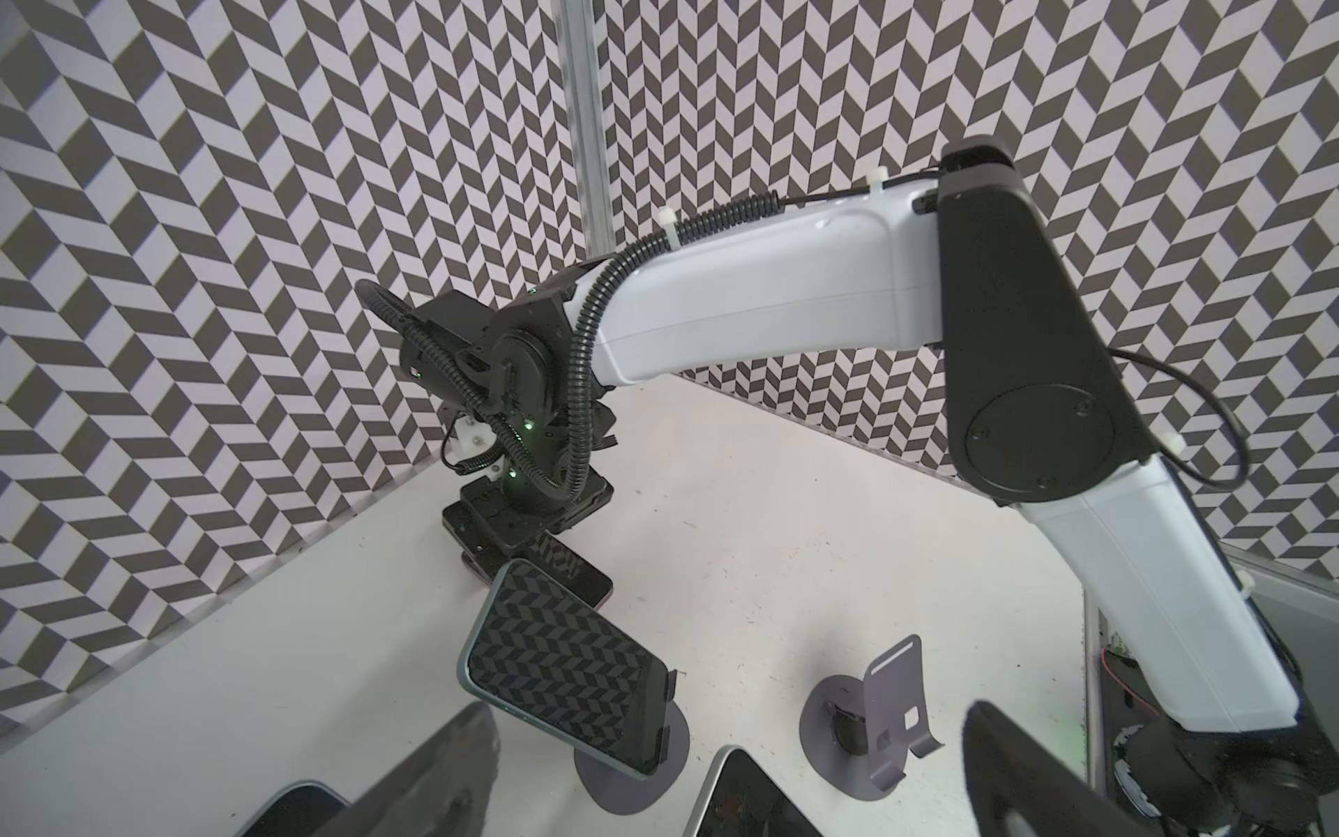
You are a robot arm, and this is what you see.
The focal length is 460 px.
the phone stand at (853, 748) width across: 10.1 cm
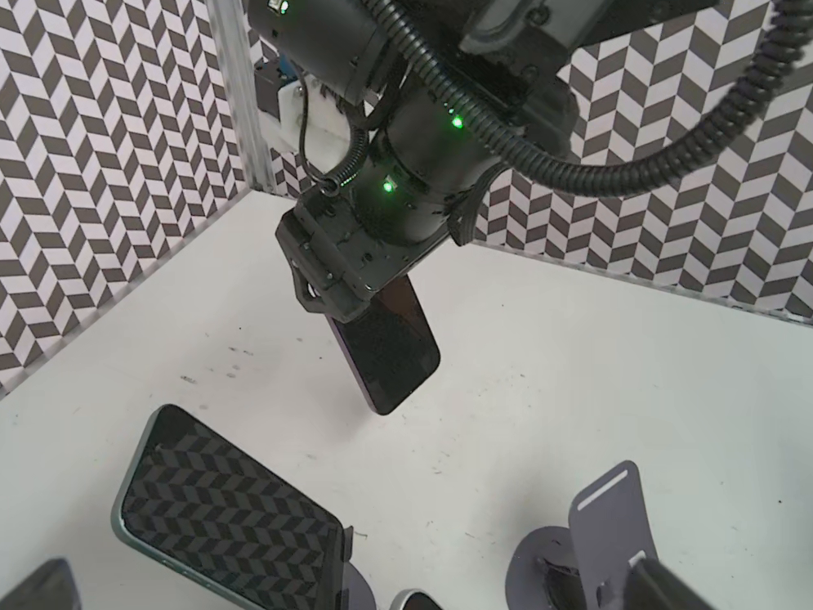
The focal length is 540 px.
the phone at (207, 510) width across: 7.0 cm
